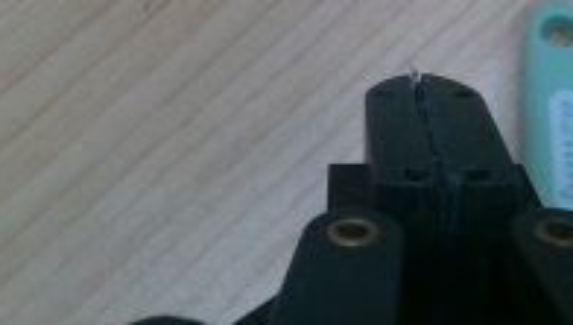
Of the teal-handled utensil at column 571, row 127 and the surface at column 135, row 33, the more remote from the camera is the surface at column 135, row 33.
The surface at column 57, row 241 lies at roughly 14.2 cm from the camera.
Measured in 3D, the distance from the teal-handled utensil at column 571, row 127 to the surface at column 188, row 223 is 8.1 cm.
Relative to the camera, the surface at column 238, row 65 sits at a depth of 14.5 cm.
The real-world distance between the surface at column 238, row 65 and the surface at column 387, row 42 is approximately 3.4 cm.
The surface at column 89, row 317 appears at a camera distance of 13.7 cm.
